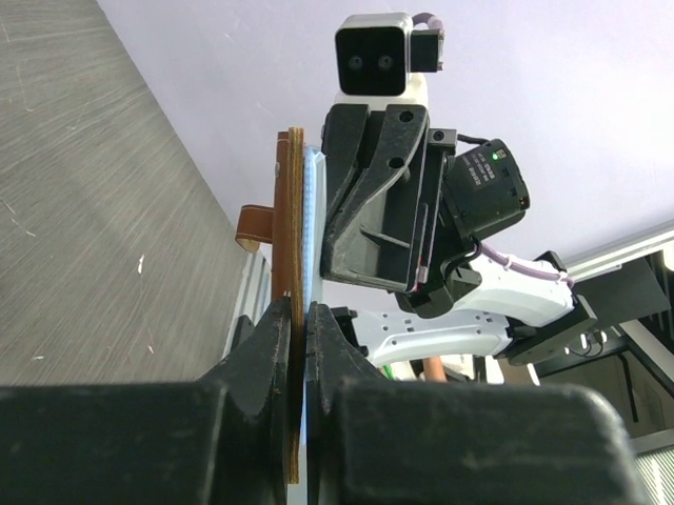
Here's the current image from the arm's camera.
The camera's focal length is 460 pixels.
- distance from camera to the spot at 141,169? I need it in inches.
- The camera is 20in from the spot at 141,169.
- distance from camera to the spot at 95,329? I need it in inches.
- The camera is 14in from the spot at 95,329.
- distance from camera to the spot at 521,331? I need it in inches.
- The camera is 21in from the spot at 521,331.
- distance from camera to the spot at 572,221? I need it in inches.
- The camera is 32in from the spot at 572,221.
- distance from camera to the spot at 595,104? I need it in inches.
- The camera is 28in from the spot at 595,104.
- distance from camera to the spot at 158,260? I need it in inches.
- The camera is 19in from the spot at 158,260.
